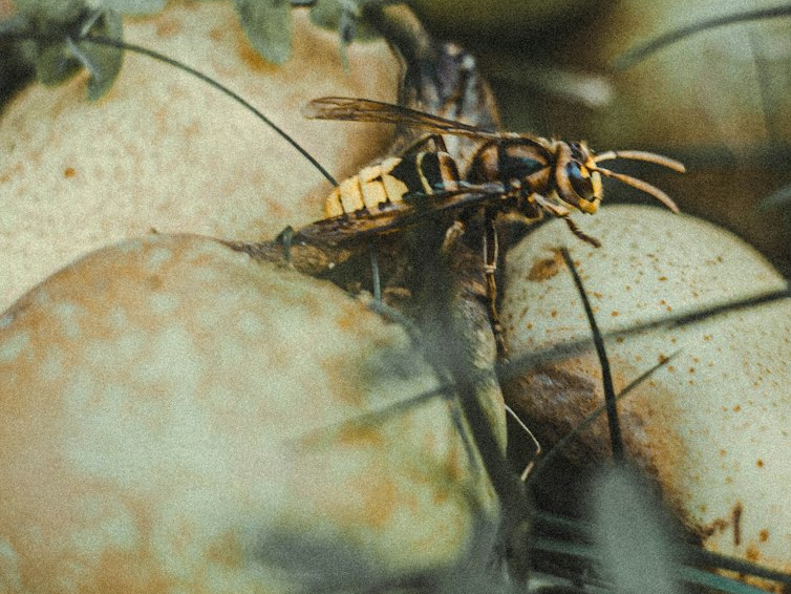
Query: Report the longest visible dimension of the insect on mushroom @ (472,176). (in m) Just the number.
Result: 0.036
Query: Compute the depth of the insect on mushroom @ (472,176) in camera coordinates. (in m) Just the number.
Result: 0.177
